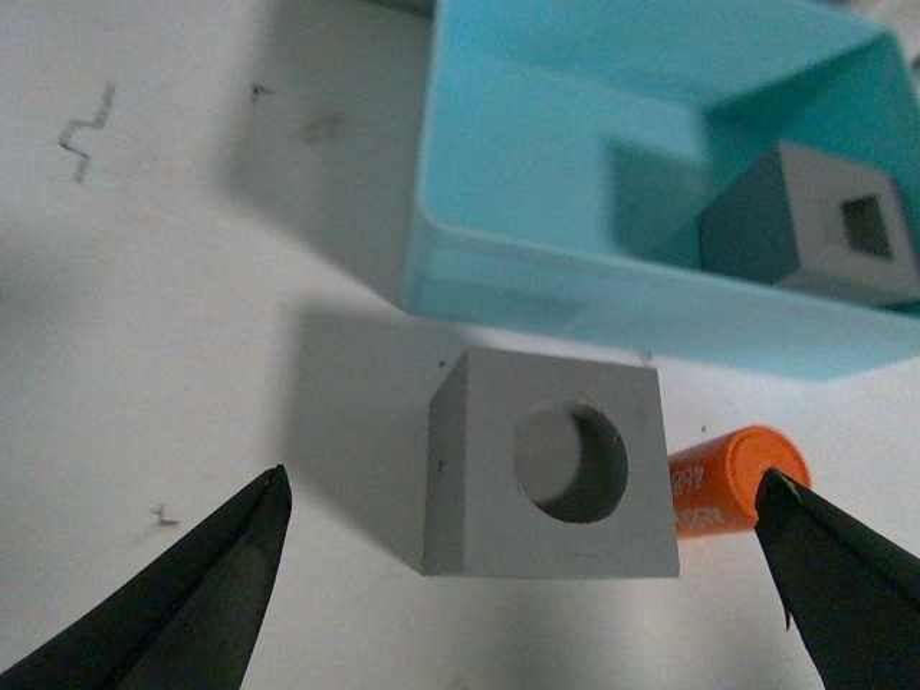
**Question:** Which should a helper touch first if told to work through the objects from left to right in this photo, the orange cylinder at (x=716, y=475) or the gray cube at (x=512, y=511)?
**Answer:** the gray cube

**Question:** A hand sweeping in sideways from the right side of the frame would come level with which one first, the gray cube at (x=512, y=511) or the orange cylinder at (x=716, y=475)?
**Answer:** the orange cylinder

